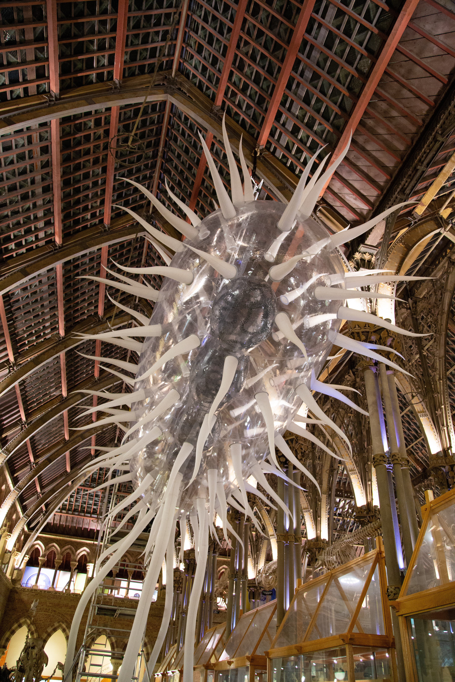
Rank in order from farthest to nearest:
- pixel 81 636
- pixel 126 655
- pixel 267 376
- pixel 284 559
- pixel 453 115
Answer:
pixel 81 636
pixel 284 559
pixel 453 115
pixel 267 376
pixel 126 655

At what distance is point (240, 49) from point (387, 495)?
8.97 m

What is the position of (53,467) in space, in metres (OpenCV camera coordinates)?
(-10.18, 7.41, 28.39)

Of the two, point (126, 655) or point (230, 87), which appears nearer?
point (126, 655)

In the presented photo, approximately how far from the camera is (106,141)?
12812mm

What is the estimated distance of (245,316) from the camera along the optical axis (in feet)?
5.31

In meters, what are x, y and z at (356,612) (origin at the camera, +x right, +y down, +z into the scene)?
(1.45, 3.04, 5.43)

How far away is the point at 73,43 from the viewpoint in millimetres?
10250

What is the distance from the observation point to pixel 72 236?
14.7m

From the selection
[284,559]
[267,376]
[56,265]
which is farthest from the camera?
[56,265]

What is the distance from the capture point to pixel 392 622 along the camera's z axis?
5465mm

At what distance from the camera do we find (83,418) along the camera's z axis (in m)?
26.2

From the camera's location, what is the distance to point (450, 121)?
721cm

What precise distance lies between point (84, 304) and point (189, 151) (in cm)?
719

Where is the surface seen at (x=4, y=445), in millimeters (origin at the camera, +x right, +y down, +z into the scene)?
(-9602, 4486, 20812)

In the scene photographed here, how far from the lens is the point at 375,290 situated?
842 cm

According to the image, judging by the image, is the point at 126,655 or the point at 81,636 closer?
the point at 126,655

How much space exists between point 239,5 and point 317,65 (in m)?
1.91

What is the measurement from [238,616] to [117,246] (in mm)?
12854

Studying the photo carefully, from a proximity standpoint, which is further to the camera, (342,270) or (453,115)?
(453,115)

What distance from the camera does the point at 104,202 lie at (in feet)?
47.3

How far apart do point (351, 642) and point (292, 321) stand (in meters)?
4.81

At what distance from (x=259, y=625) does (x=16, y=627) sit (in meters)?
24.9
